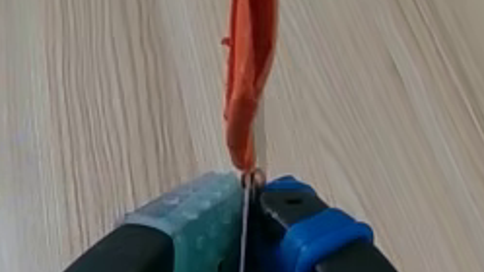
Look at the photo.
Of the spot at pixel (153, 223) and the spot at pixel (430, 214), the spot at pixel (153, 223) is higher.
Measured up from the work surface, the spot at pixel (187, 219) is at 286 mm.
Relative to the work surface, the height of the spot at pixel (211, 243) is 279 mm.
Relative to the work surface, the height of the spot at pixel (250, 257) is 270 mm.
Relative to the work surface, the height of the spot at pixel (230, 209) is 278 mm.
